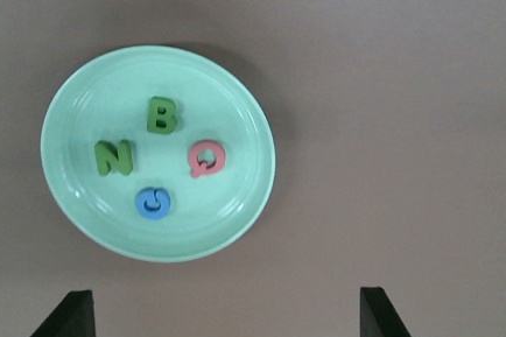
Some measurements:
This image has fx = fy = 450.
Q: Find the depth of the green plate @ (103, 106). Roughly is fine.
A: Its depth is about 39 cm.
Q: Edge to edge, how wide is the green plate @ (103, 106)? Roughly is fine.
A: My estimate is 20 cm.
